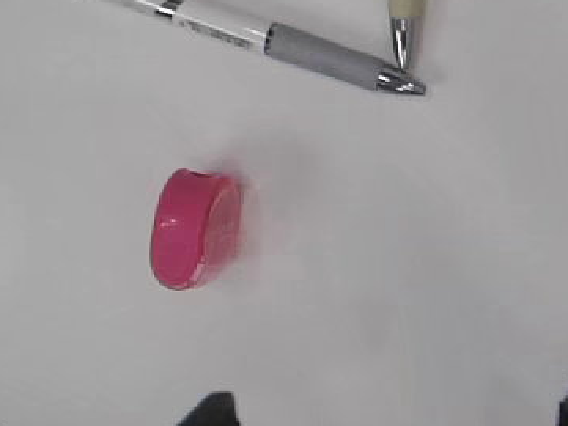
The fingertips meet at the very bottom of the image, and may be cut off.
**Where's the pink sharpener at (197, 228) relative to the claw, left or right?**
Left.

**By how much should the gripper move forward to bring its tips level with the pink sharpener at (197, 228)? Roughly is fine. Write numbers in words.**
Fourteen centimetres.

